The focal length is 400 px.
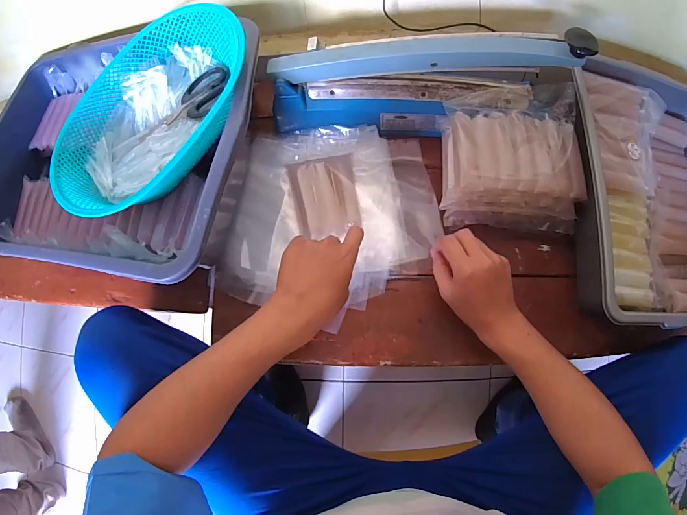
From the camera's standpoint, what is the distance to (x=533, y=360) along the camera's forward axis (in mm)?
386

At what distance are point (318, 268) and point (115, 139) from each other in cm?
36.2

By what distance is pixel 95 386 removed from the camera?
35.5 cm

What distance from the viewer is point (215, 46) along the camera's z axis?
474 millimetres

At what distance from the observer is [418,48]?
420 mm

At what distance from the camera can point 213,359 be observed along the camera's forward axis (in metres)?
0.341

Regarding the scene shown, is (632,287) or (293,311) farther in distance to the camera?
(632,287)

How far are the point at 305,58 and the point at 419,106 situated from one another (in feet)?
0.536

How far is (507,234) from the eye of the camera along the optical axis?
52.2 centimetres

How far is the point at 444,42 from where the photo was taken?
415mm

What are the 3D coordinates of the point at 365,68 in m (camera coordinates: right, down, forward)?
(0.027, -0.234, 0.453)

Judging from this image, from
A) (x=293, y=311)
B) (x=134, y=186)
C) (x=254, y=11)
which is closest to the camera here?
(x=293, y=311)

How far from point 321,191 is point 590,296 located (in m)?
0.399

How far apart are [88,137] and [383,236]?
0.440 metres

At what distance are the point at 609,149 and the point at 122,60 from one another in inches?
27.44

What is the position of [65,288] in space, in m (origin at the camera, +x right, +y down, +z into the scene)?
(-0.462, 0.049, 0.541)

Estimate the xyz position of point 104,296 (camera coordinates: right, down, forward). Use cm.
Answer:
(-37.1, 5.8, 53.4)

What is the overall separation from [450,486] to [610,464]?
220mm

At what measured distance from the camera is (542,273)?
508 millimetres

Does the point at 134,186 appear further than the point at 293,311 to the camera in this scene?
Yes

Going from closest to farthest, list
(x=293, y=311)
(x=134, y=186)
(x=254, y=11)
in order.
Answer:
1. (x=293, y=311)
2. (x=134, y=186)
3. (x=254, y=11)

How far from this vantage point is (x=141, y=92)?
46.3cm
